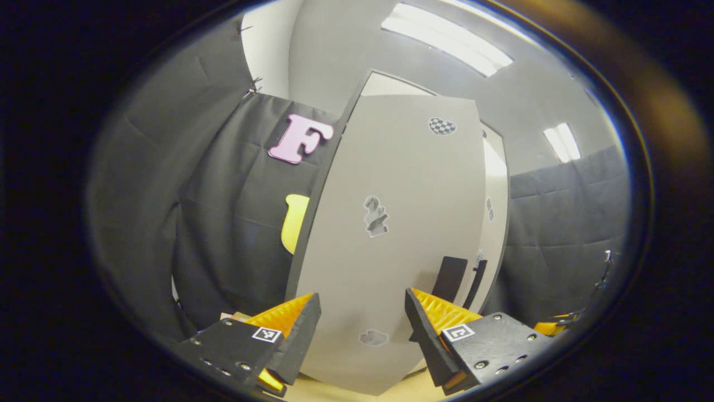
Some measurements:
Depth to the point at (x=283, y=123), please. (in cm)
80.3 cm
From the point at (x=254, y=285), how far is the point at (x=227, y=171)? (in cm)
64.8 cm
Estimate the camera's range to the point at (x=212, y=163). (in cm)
65.4 cm
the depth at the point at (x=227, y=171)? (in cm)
68.9 cm
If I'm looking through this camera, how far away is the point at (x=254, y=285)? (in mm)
685 mm
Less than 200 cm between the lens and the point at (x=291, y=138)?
Yes
